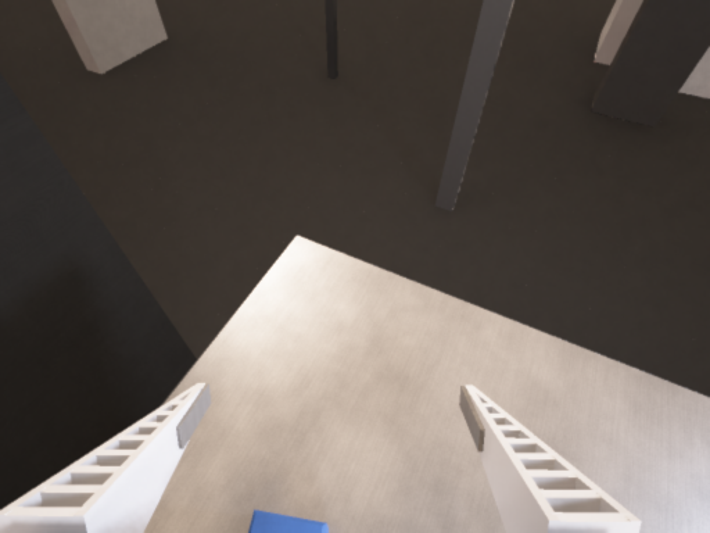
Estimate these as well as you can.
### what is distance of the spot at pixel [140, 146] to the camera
181.3 cm

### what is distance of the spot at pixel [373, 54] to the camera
240.6 cm

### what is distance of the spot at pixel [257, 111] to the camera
200.4 cm

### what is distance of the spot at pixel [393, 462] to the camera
21.3 cm

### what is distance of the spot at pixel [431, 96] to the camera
212.2 cm

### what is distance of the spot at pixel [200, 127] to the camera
191.5 cm

